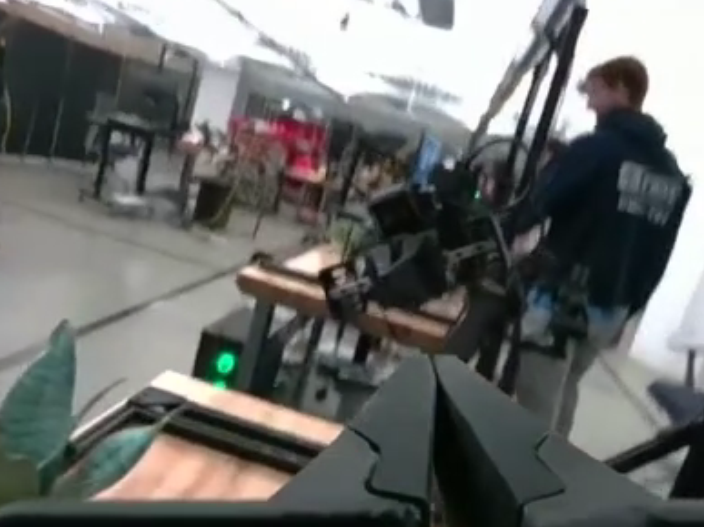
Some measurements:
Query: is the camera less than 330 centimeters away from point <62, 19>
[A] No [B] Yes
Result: A
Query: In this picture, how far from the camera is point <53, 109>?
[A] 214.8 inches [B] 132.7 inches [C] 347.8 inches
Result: A
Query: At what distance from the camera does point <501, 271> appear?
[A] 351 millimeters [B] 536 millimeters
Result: B
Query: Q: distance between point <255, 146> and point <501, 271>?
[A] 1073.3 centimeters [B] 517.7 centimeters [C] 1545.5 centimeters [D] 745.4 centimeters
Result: B
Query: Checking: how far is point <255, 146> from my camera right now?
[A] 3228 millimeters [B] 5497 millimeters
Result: B
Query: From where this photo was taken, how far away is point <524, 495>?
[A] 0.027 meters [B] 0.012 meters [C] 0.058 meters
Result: C
